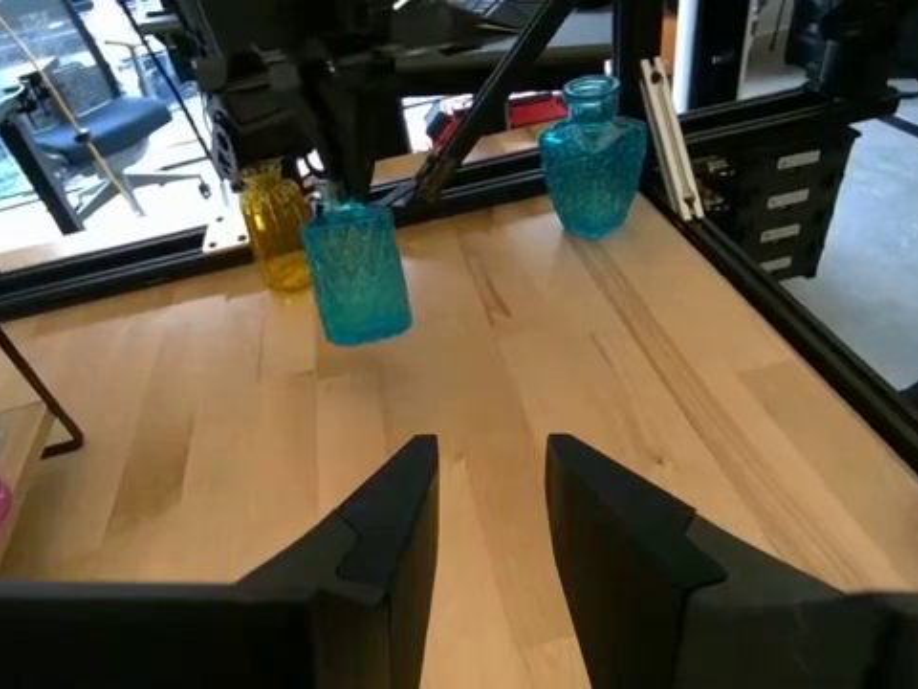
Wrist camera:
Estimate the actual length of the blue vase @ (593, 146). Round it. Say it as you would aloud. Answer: Thirteen centimetres.
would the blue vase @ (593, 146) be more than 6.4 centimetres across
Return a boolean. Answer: True
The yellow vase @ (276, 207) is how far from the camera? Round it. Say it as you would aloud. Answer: Fifty-two centimetres.
